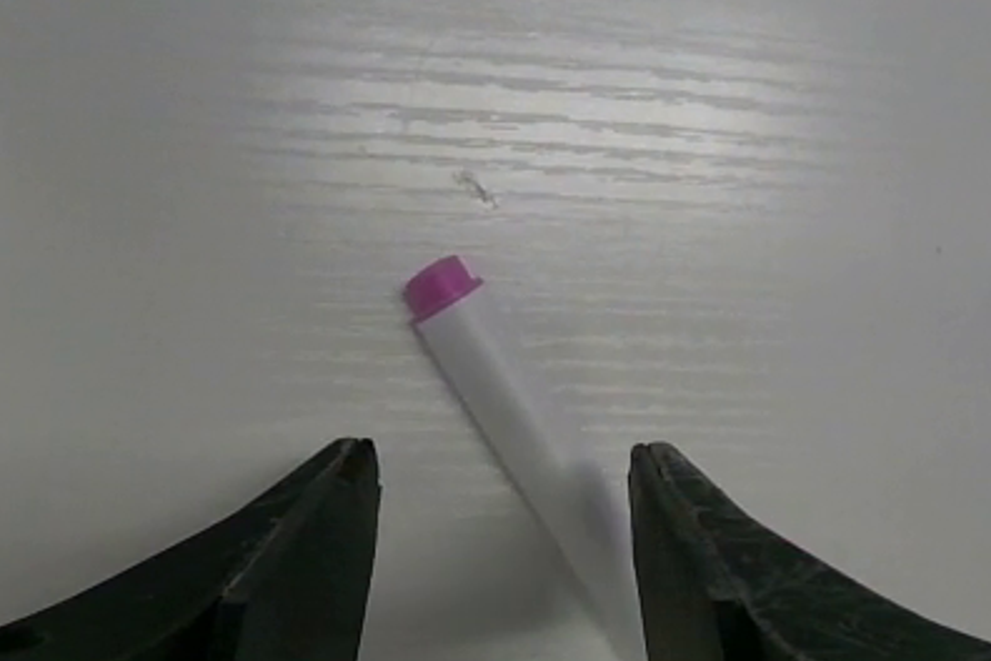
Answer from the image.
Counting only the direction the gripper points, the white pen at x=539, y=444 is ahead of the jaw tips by 0.010 meters.
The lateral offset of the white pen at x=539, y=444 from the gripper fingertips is 0.006 meters to the right.
